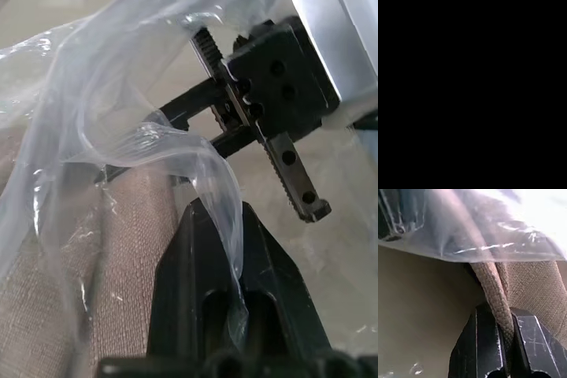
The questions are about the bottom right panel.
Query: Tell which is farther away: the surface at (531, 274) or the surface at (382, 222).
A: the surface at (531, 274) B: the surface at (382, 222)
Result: A
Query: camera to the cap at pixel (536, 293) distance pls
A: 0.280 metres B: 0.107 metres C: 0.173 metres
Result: B
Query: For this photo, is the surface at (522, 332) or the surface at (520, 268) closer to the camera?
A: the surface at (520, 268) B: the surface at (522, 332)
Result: B
